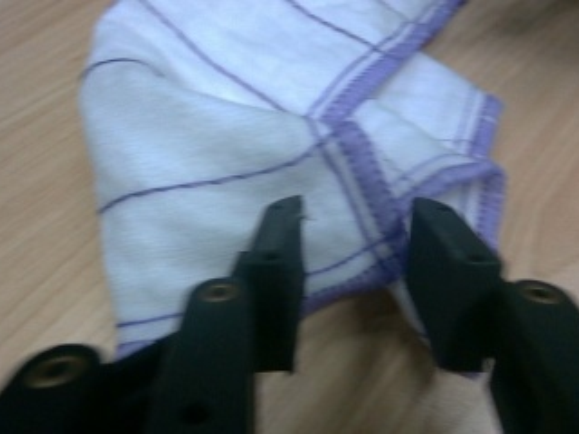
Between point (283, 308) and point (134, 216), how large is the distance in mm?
49

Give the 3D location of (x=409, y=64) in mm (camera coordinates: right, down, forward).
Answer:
(49, -62, 154)

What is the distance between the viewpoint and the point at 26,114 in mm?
187

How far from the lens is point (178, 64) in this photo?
14.1 centimetres

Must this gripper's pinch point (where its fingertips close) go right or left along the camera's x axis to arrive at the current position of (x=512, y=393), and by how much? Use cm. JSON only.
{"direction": "right", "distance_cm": 1.8}

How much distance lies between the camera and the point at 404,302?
106mm

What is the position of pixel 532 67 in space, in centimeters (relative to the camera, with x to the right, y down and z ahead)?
(10.4, -6.4, 15.9)

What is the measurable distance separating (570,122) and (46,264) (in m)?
0.20

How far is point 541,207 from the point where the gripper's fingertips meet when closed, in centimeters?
6.9

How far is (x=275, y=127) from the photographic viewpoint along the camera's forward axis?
0.352 feet

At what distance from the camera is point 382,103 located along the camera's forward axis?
0.14 m

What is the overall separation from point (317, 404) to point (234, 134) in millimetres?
77

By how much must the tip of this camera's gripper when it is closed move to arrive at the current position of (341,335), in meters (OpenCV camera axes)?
(-0.004, 0.029, 0.005)

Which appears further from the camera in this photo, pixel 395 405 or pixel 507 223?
pixel 507 223

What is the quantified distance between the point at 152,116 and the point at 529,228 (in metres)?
0.12

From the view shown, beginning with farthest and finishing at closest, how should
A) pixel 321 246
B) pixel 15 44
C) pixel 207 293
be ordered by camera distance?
pixel 15 44
pixel 321 246
pixel 207 293

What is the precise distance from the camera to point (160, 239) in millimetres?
99

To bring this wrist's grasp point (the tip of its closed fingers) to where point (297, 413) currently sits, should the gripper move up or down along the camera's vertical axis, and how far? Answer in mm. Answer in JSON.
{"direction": "down", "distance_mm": 47}

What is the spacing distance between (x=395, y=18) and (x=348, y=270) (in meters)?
0.12

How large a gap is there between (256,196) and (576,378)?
0.08 meters

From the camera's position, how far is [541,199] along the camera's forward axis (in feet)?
0.42

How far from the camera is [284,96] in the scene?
0.431 ft

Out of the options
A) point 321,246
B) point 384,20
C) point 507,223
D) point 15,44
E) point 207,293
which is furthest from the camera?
point 15,44

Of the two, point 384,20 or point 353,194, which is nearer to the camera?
point 353,194

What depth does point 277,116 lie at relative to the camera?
4.37 inches

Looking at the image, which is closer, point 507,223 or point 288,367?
point 288,367

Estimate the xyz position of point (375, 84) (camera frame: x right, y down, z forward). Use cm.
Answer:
(3.2, -4.9, 14.3)
